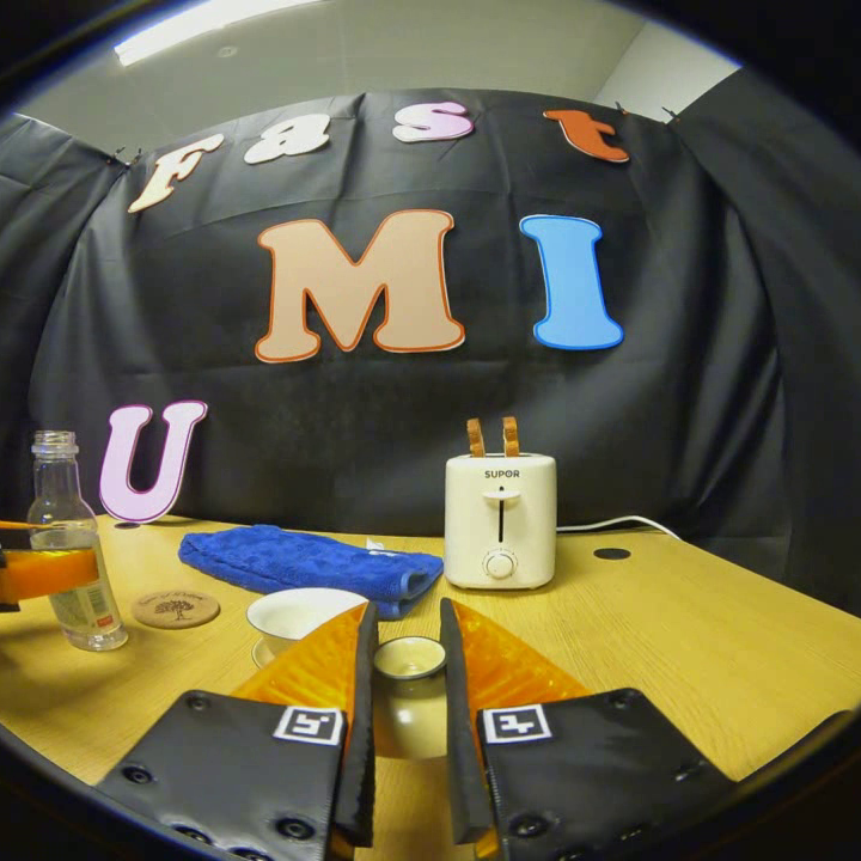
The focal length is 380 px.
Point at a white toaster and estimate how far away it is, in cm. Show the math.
Location: (500, 488)
Edges: (445, 521), (555, 521)
Size in pixels = 555 - 445 = 110 px
Actual size: about 12.4 cm
Depth = focal length * actual size / size in pixels = 380 * 12.4 / 110 = 42.8 cm
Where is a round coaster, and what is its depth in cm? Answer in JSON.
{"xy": [176, 608], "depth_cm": 30.6}
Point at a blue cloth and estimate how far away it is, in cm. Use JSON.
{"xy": [266, 560], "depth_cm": 41.4}
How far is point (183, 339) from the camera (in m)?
0.70
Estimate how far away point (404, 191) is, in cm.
63.8
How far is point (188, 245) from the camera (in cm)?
68.2
